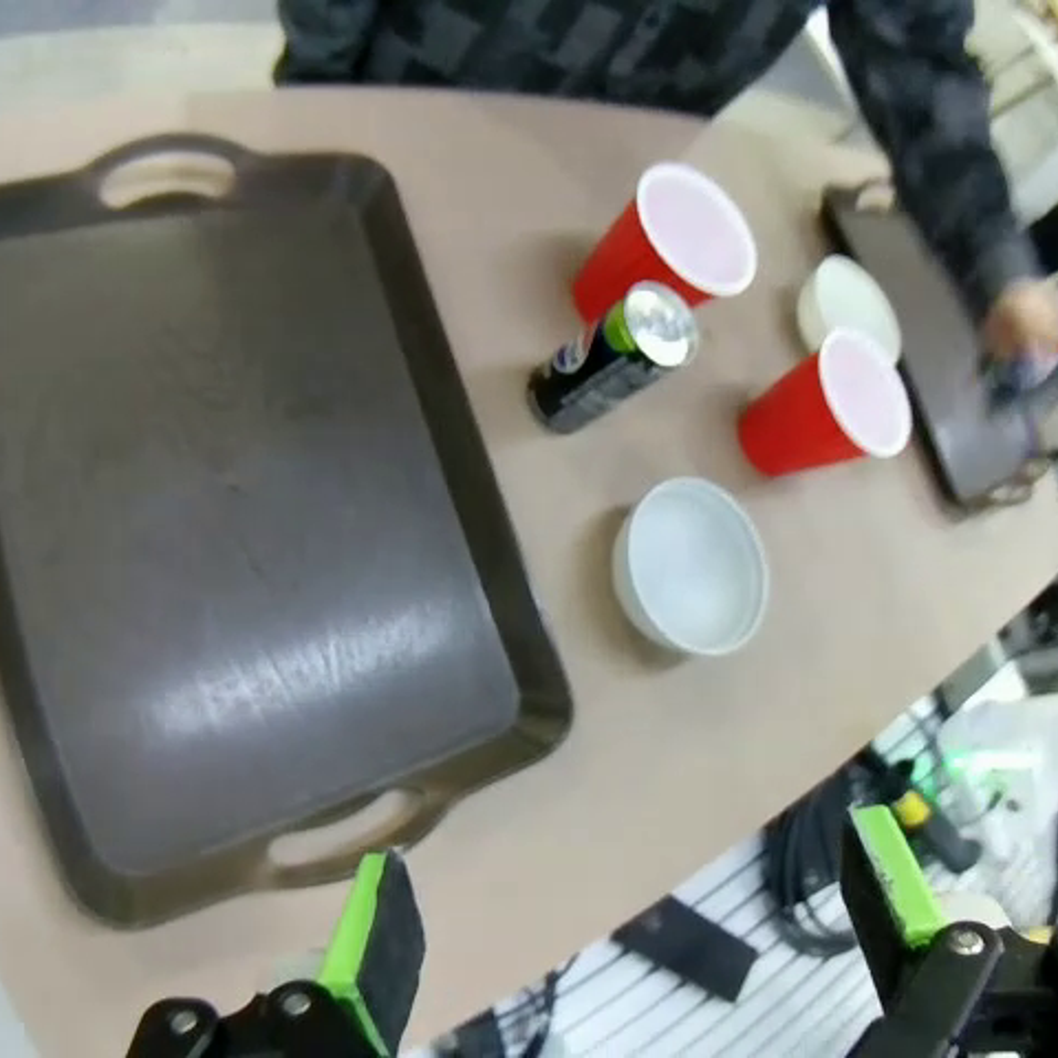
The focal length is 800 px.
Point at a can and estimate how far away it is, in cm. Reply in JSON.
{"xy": [644, 336], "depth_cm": 42.7}
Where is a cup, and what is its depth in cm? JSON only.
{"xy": [684, 236], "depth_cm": 48.8}
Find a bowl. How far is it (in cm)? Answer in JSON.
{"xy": [688, 552], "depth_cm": 51.6}
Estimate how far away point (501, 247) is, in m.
0.535
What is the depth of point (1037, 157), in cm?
335.6
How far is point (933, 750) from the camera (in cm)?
88.2
